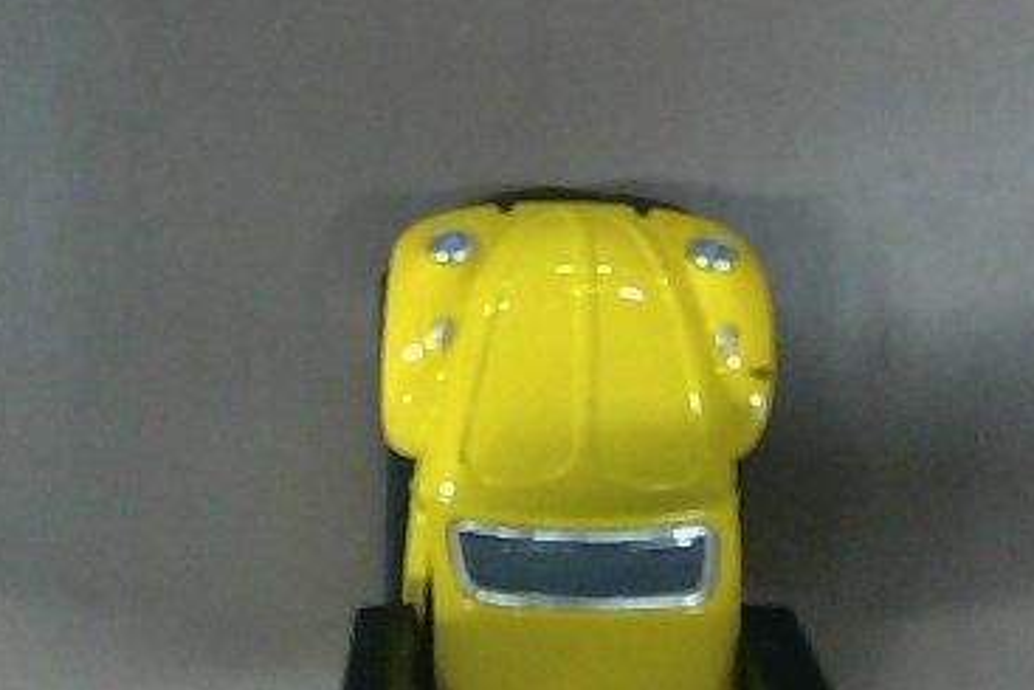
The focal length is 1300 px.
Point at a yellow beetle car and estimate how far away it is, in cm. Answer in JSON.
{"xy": [576, 384], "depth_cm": 14.7}
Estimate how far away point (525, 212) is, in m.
0.16
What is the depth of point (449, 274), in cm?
15.5
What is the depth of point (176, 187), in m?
0.18
